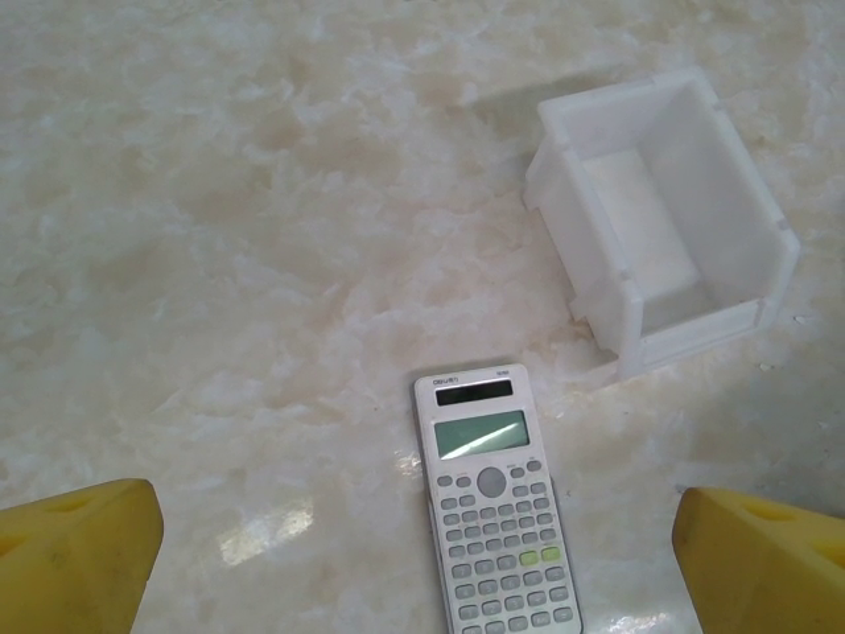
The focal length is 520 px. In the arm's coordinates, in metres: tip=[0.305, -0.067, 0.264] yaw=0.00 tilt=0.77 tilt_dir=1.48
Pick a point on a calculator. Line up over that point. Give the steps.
Calculator: pixel (506, 575)
Spot straight below the gripper: (380, 494)
Gap right in the picture ≈ 0.077 m
Gap up in the picture ≈ -0.046 m
Picture right, in the arm's axes = (cos(yaw), sin(yaw)) = (cos(0.00), sin(0.00)) = (1.000, 0.000)
Picture up, in the arm's axes = (-sin(yaw), cos(yaw)) = (0.000, 1.000)
Move = gap right × picture right + gap up × picture up = 0.077 × (1.000, 0.000) + (-0.046) × (0.000, 1.000) = (0.077, -0.046) m
Target = tip + move = (0.305, -0.067) + (0.077, -0.046) = (0.382, -0.113) m
Length of the move = √(0.077² + (-0.046)²) = 0.090 m
Lined up before moving (within 0.02 m)? 0.090 ≥ 0.02, so no
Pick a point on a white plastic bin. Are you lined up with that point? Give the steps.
White plastic bin: pixel (676, 243)
Spot straight below the gripper: (380, 494)
Gap right in the picture ≈ 0.221 m
Gap up in the picture ≈ 0.185 m
Picture right, in the arm's axes = (cos(yaw), sin(yaw)) = (cos(0.00), sin(0.00)) = (1.000, 0.000)
Picture up, in the arm's axes = (-sin(yaw), cos(yaw)) = (0.000, 1.000)
Move = gap right × picture right + gap up × picture up = 0.221 × (1.000, 0.000) + 0.185 × (0.000, 1.000) = (0.221, 0.185) m
Target = tip + move = (0.305, -0.067) + (0.221, 0.185) = (0.526, 0.118) m
Length of the move = √(0.221² + 0.185²) = 0.288 m
Lined up (within 0.02 m)? 0.288 ≥ 0.02, so no
